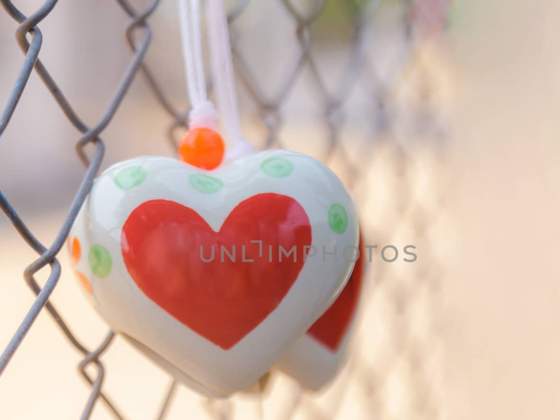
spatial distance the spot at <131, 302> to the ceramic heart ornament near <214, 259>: 18 mm
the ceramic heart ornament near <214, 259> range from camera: 175 mm
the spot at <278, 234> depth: 177 mm
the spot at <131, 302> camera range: 172 mm
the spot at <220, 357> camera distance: 179 mm
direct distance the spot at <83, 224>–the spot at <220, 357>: 38 mm
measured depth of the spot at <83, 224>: 173 mm
